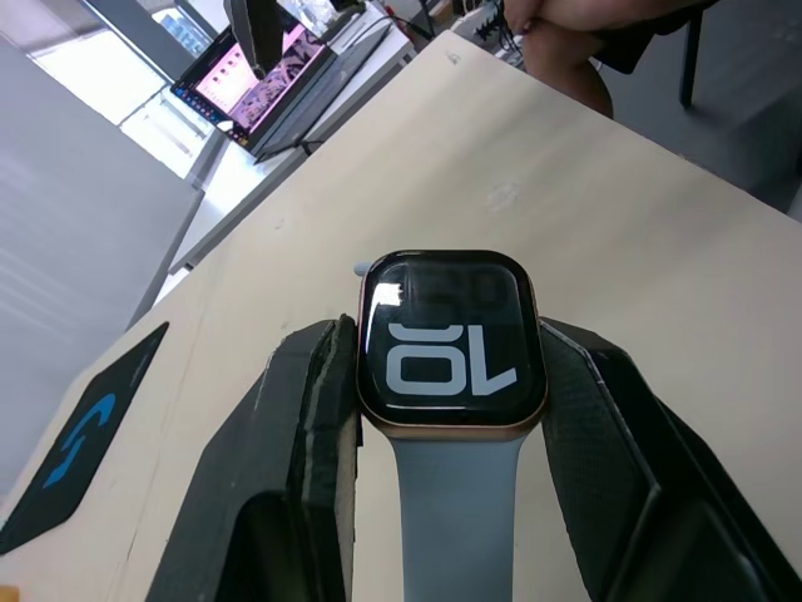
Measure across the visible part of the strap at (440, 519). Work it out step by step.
Real size ≈ 2.0 cm
Edge pixels: (402, 520), (512, 519)
Size in the image = sqrt((512 - 402)^2 + (520 - 519)^2) = 110 px
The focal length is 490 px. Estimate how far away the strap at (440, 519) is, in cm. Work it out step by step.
Depth = focal length * real size / size in the image = 490 * 2.0 / 110 = 8.9 cm
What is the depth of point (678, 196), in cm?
22.4
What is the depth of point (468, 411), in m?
0.081
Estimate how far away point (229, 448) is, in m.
0.062
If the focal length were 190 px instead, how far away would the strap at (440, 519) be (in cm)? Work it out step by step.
Depth = focal length * real size / size in the image = 190 * 2.0 / 110 = 3.5 cm
